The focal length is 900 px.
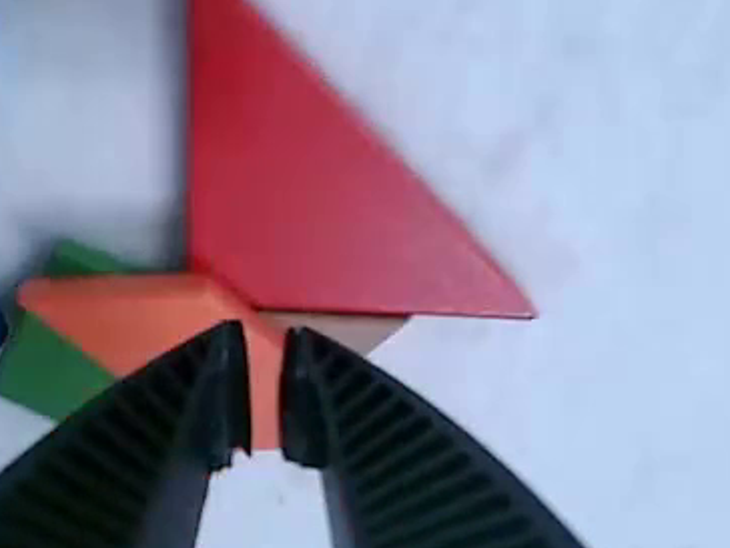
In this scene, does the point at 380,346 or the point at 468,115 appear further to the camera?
the point at 380,346

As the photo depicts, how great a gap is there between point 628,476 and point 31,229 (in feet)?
0.445

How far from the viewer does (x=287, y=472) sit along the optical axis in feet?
0.656

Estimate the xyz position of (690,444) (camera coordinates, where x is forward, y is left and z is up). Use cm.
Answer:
(20.0, -6.9, -3.6)

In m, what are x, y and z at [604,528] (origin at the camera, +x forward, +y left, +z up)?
(0.208, -0.052, -0.056)

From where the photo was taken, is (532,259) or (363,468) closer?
(363,468)

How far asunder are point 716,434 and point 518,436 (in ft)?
0.136

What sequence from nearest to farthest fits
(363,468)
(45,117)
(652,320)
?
1. (363,468)
2. (45,117)
3. (652,320)

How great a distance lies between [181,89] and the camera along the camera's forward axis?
16.6 centimetres

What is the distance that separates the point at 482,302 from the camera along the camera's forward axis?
0.610ft

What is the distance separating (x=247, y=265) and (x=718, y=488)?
114 millimetres

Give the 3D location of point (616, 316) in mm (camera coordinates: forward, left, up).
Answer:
(188, -51, -8)

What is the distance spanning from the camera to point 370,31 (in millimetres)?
164

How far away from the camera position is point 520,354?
0.191 meters

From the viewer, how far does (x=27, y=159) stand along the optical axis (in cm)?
16.8

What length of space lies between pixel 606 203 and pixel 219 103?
77mm

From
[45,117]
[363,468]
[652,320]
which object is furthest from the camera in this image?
[652,320]

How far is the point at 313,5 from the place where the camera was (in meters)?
0.162

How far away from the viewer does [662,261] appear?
0.185 meters

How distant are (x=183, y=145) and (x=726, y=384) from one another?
121 millimetres

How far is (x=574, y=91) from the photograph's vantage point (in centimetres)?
17.1

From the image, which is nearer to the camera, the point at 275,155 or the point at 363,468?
the point at 363,468
